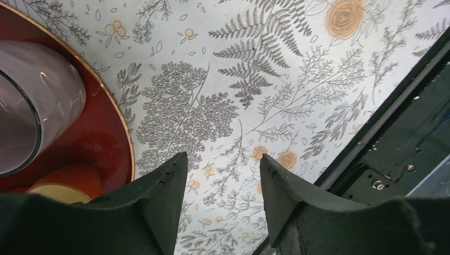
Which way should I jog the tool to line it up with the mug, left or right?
Left
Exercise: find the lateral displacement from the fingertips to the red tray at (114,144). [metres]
0.122 m left
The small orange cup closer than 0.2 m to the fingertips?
Yes
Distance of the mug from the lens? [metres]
0.148 m
